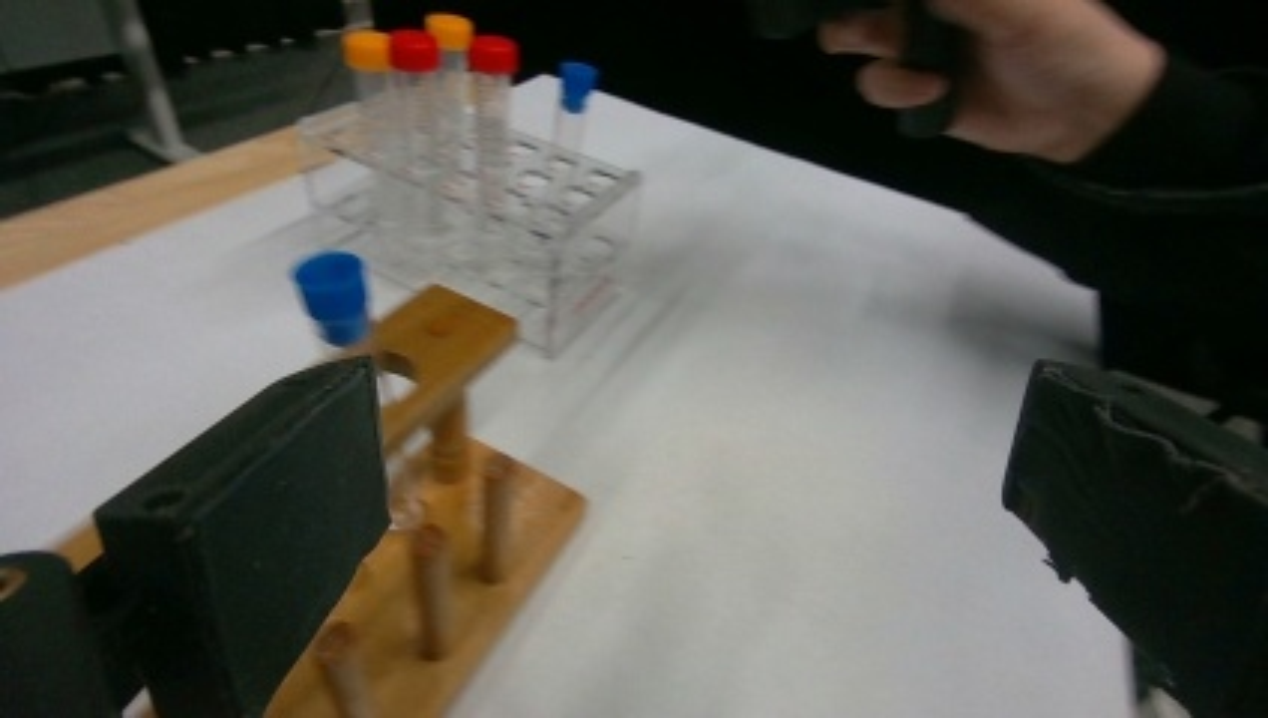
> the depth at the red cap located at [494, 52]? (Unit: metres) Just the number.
0.281
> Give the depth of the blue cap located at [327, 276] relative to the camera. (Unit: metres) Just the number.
0.153
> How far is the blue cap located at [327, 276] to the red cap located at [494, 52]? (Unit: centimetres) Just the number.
17.1
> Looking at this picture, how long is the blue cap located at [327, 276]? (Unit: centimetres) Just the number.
2.3
